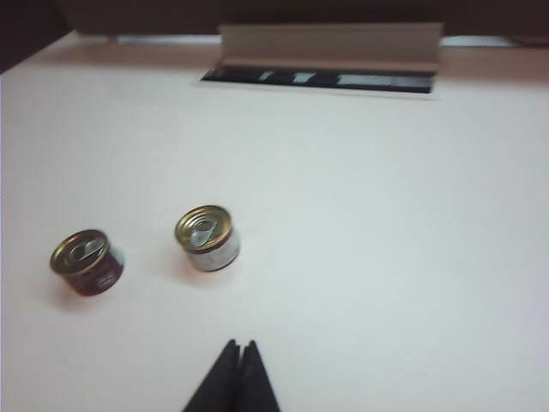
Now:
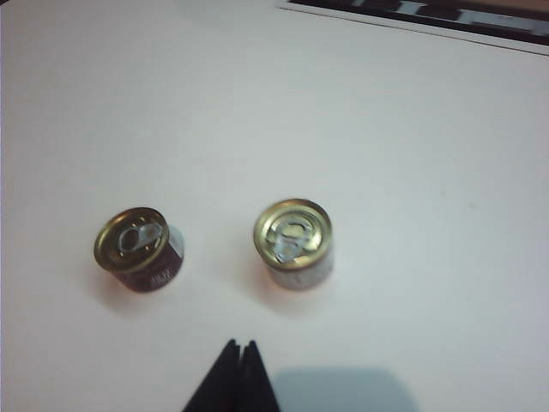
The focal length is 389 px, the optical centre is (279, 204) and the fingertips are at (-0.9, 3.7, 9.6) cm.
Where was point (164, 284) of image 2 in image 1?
[109, 286]
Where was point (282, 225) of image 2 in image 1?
[196, 224]
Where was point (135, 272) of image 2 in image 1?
[84, 274]
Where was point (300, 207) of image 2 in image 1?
[209, 210]
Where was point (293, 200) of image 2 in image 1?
[204, 207]
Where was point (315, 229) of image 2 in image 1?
[220, 222]
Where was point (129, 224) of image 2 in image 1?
[78, 242]
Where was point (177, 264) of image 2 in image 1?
[119, 271]
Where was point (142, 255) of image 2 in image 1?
[88, 261]
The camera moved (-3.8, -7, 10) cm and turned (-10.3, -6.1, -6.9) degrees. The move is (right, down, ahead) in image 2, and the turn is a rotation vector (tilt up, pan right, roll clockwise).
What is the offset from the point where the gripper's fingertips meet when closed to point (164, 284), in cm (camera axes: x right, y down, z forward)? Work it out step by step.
Same point in image 1: (109, 286)
Lens distortion: small
Corrected for the turn = (109, 286) rotated by (10.3, 6.1, 6.9) degrees = (155, 196)
Disparity in y = 196 - 284 = -88 px
Pixels from centre = 196 - 204 = -8 px
Depth = (focal length * move down - pixels from centre * move ahead) / disparity = (389 * (-7) - (-8) * 10) / (-88) = (-2723 - (-80)) / (-88) = -2643 / (-88) = 30.0 cm
Right of the camera = (x - centre x) * depth / focal length = (164 - 279) * 30.0 / 389 = -8.9 cm
Down from the camera = (y - centre y) * depth / focal length = (284 - 204) * 30.0 / 389 = 6.2 cm
Offset = (right, down, depth) - fingertips = (-8.9, 6.2, 30.0) - (-0.9, 3.7, 9.6) = (-8.0, 2.5, 20.4) cm
Between the fingers? no
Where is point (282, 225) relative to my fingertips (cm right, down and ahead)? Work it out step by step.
Same point in image 1: (196, 224)
Lens distortion: small
Corrected for the turn = (196, 224) rotated by (10.3, 6.1, 6.9) degrees = (240, 147)
Disparity in y = 147 - 225 = -78 px
Pixels from centre = 147 - 204 = -57 px
Depth = (focal length * move down - pixels from centre * move ahead) / disparity = (389 * (-7) - (-57) * 10) / (-78) = (-2723 - (-570)) / (-78) = -2153 / (-78) = 27.6 cm
Right of the camera = (x - centre x) * depth / focal length = (282 - 279) * 27.6 / 389 = 0.2 cm
Down from the camera = (y - centre y) * depth / focal length = (225 - 204) * 27.6 / 389 = 1.5 cm
Offset = (right, down, depth) - fingertips = (0.2, 1.5, 27.6) - (-0.9, 3.7, 9.6) = (1.1, -2.2, 18.0) cm
Between the fingers? no
